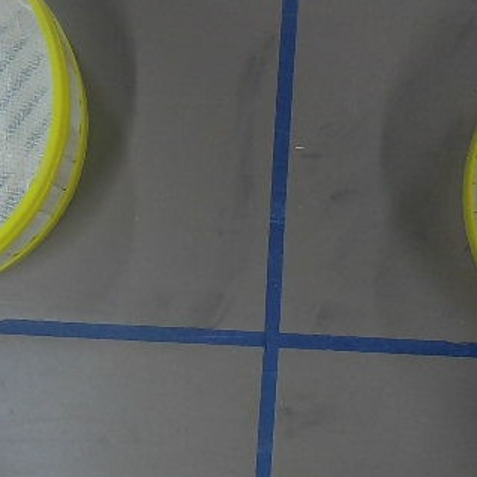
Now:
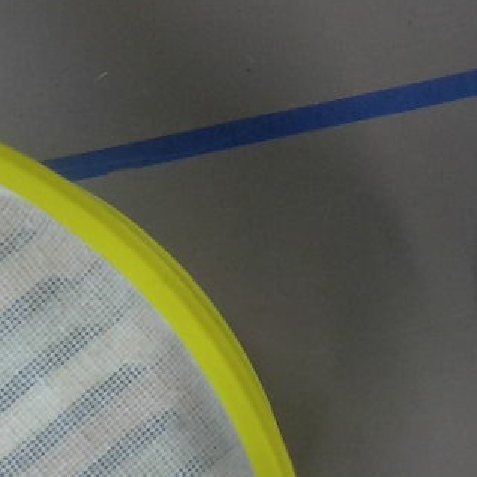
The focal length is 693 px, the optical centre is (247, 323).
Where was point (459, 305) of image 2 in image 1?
[226, 95]
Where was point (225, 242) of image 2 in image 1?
[98, 18]
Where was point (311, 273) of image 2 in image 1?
[144, 52]
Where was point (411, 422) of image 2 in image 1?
[180, 157]
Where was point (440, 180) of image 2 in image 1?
[235, 17]
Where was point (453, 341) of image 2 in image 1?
[217, 116]
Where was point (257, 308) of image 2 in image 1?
[107, 63]
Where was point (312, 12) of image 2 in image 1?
out of view
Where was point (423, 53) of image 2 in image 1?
out of view
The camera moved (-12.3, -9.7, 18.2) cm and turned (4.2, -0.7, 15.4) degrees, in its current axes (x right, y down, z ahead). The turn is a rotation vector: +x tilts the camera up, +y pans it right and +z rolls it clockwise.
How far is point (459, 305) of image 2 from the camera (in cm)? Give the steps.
Match in image 1: (226, 95)
Lens distortion: small
With the camera's turn undone = (226, 95) rotated by (-4.2, 0.7, -15.4) degrees = (183, 162)
Parallax in x = 183 - 459 = -276 px
Pixels from centre = 183 - 247 = -64 px
Depth = (focal length * move right - pixels from centre * move ahead) / parallax = (693 * (-12.3) - (-64) * 18.2) / (-276) = (-8523.9 - (-1164.8)) / (-276) = -7359.1 / (-276) = 26.7 cm
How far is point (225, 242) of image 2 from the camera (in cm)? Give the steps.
Match in image 1: (98, 18)
Lens distortion: small
With the camera's turn undone = (98, 18) rotated by (-4.2, 0.7, -15.4) degrees = (44, 124)
Parallax in x = 44 - 225 = -181 px
Pixels from centre = 44 - 247 = -203 px
Depth = (focal length * move right - pixels from centre * move ahead) / parallax = (693 * (-12.3) - (-203) * 18.2) / (-181) = (-8523.9 - (-3694.6)) / (-181) = -4829.3 / (-181) = 26.7 cm
